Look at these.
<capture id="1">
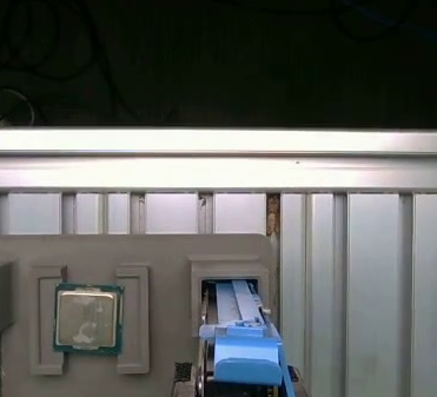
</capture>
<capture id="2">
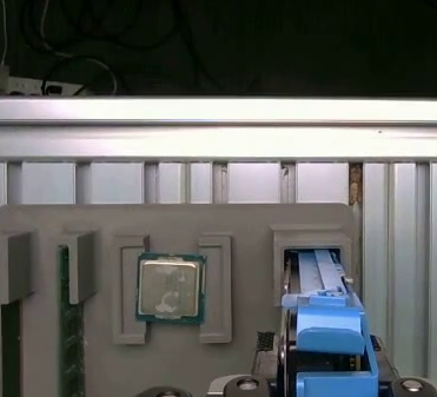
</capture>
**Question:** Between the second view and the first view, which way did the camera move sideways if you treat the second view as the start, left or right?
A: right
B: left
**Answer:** A

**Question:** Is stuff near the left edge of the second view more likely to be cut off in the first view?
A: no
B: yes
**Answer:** B

